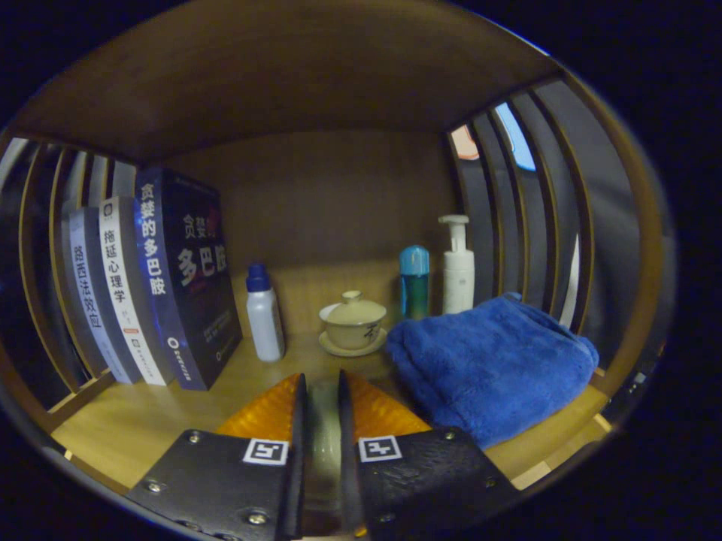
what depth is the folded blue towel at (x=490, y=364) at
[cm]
16 cm
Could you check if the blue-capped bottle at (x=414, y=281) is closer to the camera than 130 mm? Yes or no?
No
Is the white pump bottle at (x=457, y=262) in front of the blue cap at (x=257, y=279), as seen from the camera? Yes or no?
No
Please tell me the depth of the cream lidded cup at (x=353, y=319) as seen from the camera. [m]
0.27 m
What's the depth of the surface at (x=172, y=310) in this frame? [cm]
17 cm
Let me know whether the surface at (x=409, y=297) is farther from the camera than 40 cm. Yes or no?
No
